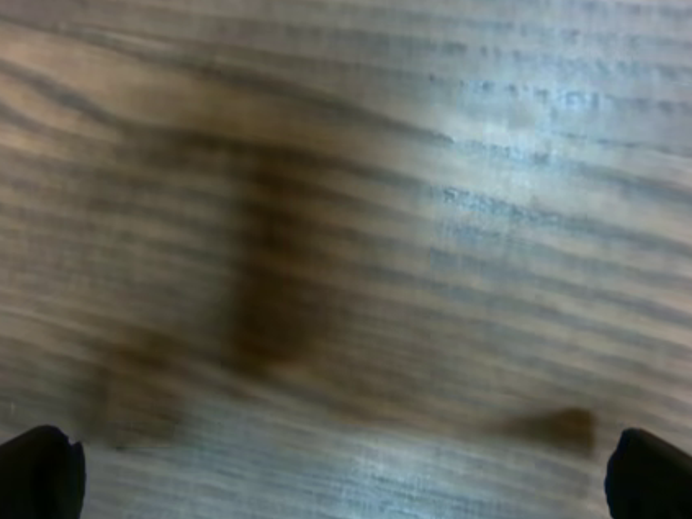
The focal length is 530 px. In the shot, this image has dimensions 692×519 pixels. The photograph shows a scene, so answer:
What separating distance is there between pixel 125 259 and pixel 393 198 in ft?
0.177

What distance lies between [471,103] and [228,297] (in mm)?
59

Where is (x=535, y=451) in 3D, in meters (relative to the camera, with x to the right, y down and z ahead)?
(0.038, 0.039, 0.107)

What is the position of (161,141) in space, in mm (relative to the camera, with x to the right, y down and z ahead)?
(-35, -22, 101)

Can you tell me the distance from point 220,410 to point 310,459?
2.1 cm

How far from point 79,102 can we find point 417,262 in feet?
0.235

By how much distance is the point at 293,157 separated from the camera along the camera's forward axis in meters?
0.101

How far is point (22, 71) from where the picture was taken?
99 millimetres

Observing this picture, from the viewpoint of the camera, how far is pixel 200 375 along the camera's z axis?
10.6 centimetres

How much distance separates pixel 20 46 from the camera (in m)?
0.099

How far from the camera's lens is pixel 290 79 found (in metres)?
0.099

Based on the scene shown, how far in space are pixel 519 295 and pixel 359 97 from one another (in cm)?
4.8

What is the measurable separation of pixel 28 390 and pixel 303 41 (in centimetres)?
9.0

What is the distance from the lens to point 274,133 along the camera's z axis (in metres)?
0.100

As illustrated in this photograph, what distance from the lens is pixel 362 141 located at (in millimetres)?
100

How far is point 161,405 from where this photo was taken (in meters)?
0.107

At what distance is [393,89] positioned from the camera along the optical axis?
9.9 cm

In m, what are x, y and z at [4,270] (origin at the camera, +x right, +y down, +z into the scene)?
(-0.069, 0.002, 0.105)
